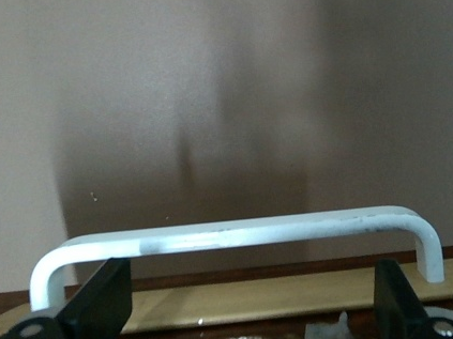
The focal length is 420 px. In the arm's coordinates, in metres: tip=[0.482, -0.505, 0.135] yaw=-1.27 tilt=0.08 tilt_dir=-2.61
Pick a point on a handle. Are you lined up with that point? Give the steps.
Handle: pixel (239, 242)
Going straight down, the gripper lands at: (262, 164)
Error right in the image ≈ -0.006 m
Error up in the image ≈ 0.007 m, after correcting for the viewing angle (in raw pixels, the point is below the landing spot)
Image right, in the arm's axes = (cos(yaw), sin(yaw)) = (cos(-1.27), sin(-1.27)) = (0.296, -0.955)
Image up, in the arm's axes = (-sin(yaw), cos(yaw)) = (0.955, 0.296)
Move = error right · image right + error up · image up = -0.006 · (0.296, -0.955) + 0.007 · (0.955, 0.296) = (0.005, 0.008) m
New position = tip + move = (0.482, -0.505) + (0.005, 0.008) = (0.487, -0.497) m
Length of the move = √(0.005² + 0.008²) = 0.009 m
Lined up (within 0.02 m)? 0.009 < 0.02, so yes
